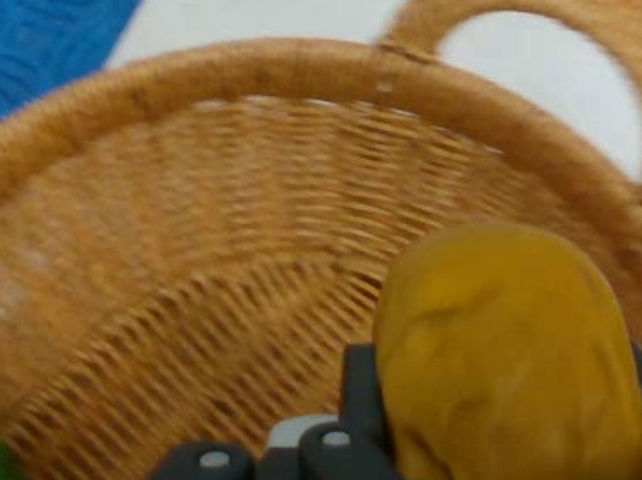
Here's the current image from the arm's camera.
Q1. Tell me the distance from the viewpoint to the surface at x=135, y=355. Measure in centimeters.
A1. Estimated at 36.5 cm.

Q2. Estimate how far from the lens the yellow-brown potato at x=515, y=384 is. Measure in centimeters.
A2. Somewhere near 15.6 cm.

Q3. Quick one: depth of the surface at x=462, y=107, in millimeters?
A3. It's roughly 333 mm from the lens.

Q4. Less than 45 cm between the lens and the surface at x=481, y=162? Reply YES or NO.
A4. YES

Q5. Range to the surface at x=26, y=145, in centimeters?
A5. 32.5 cm.

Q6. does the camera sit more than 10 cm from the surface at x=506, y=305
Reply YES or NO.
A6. YES

